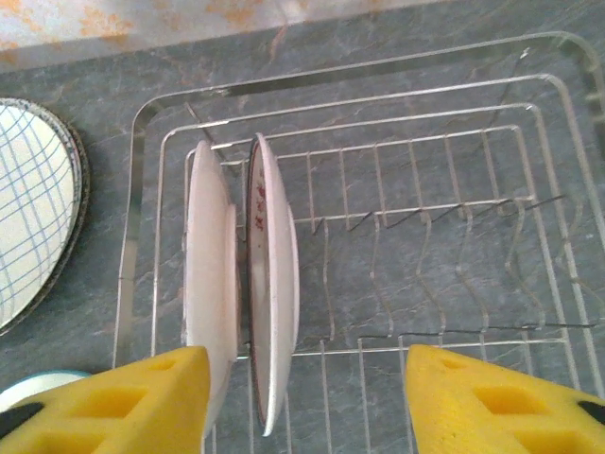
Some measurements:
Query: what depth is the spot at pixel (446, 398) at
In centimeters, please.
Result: 6.7 centimeters.
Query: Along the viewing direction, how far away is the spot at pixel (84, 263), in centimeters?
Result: 37.2 centimeters.
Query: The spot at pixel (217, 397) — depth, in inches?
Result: 7.5 inches.
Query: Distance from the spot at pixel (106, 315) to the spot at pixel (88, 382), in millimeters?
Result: 328 millimeters.
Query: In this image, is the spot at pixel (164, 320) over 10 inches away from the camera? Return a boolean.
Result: True
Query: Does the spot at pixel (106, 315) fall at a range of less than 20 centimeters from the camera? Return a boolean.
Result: False
